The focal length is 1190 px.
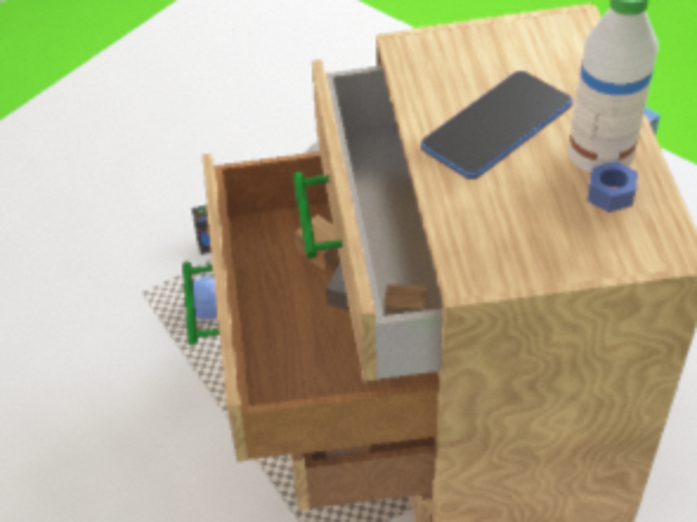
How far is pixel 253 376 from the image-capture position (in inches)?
48.39

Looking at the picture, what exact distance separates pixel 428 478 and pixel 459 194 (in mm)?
315

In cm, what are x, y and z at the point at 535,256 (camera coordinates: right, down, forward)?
(15.8, -0.3, 104.5)

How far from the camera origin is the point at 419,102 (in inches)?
46.59

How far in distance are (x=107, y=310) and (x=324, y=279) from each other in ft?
1.34

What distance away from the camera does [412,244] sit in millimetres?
1201

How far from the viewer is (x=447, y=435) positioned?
1.15 meters

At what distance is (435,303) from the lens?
114.9 cm

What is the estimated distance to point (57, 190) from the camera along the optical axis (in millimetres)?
1753

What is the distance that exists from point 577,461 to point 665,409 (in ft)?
0.34

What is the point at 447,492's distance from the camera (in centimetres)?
123.2

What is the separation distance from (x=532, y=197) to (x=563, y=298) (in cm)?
11.3

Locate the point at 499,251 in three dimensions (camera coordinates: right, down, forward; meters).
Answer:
(0.129, -0.007, 1.050)

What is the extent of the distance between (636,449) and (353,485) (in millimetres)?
284

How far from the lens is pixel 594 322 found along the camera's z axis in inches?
41.47

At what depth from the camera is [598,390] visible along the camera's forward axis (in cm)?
113.2

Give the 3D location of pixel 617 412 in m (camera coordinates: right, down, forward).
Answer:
(0.255, 0.145, 1.163)
